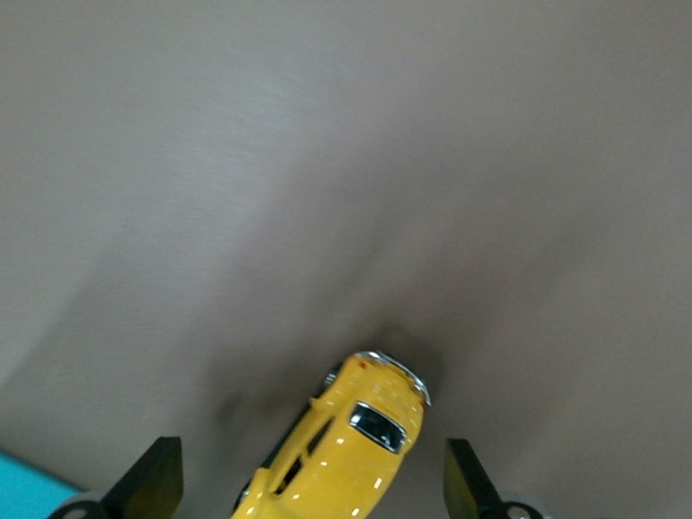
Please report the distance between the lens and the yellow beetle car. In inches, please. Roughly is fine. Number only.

6

